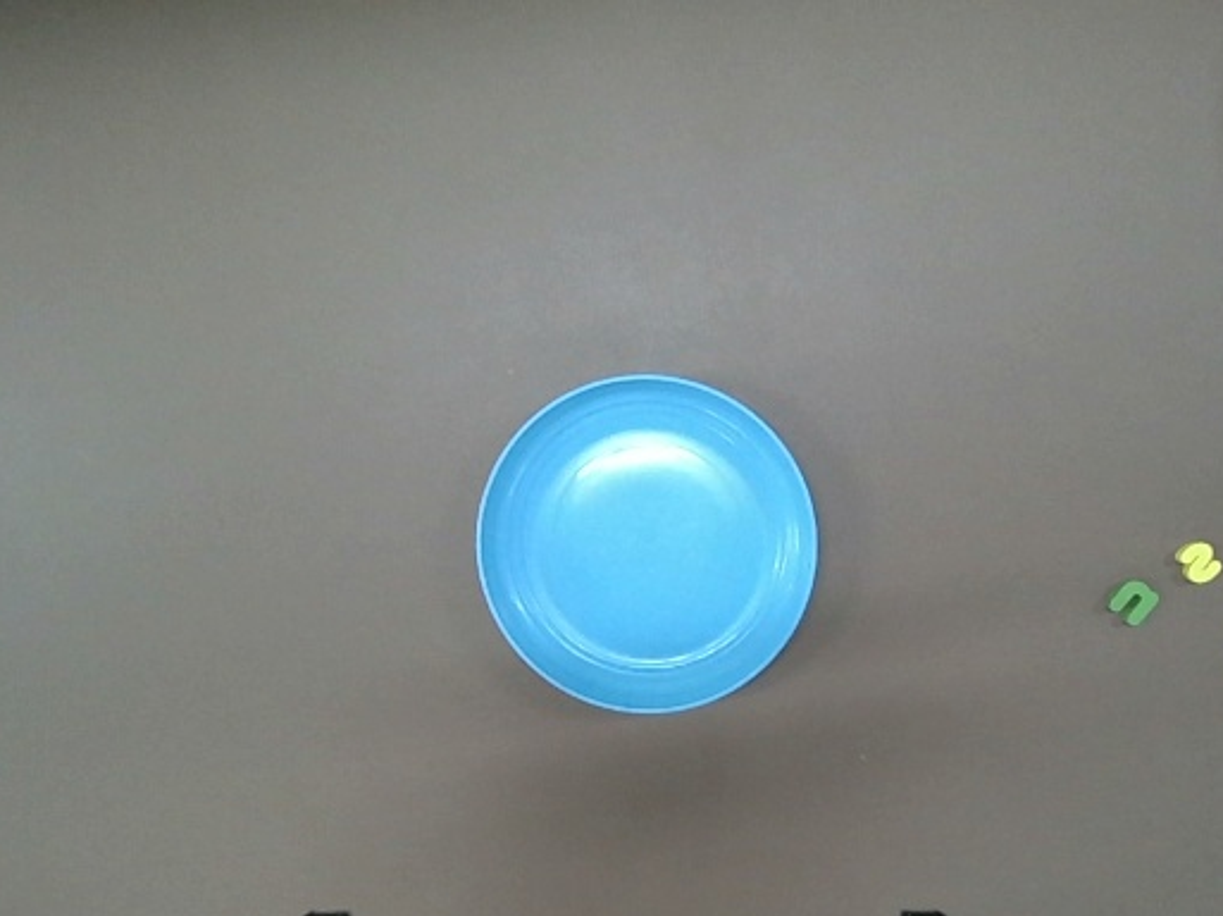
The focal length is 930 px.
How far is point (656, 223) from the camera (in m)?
0.531
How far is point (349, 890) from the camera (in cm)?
59.4
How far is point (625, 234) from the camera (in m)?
0.532
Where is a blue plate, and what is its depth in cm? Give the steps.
Location: (644, 514)
Endpoints: (527, 424), (766, 663)
Apparent span = √((766 − 527)² + (663 − 424)²) = 338 px
True span ≈ 19.6 cm
Depth = focal length × true span ÷ apparent span = 930 × 19.6 ÷ 338 = 53.9 cm
